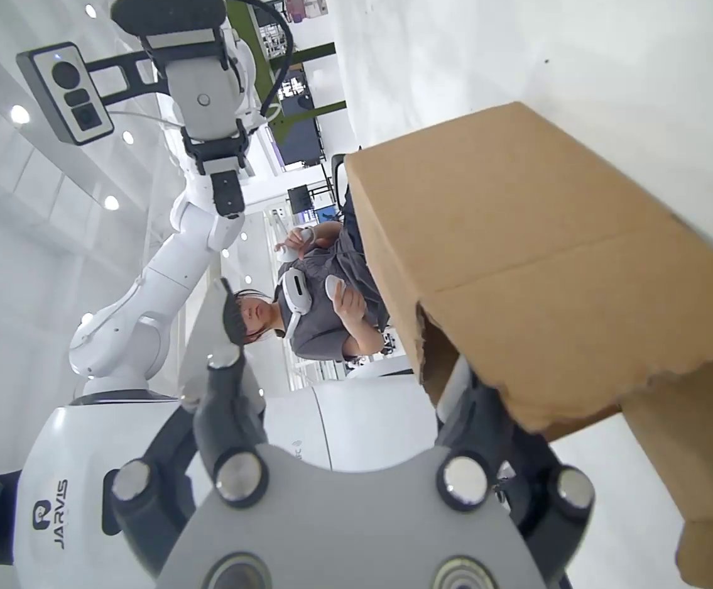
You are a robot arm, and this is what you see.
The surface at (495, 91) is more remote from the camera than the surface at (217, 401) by 45 mm.
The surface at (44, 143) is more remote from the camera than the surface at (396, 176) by 3453 mm.
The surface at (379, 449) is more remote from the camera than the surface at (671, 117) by 373 mm.
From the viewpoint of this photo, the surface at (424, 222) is 86 mm away.
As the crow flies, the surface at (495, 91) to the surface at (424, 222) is 93 mm.
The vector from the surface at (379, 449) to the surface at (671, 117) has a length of 458 mm.
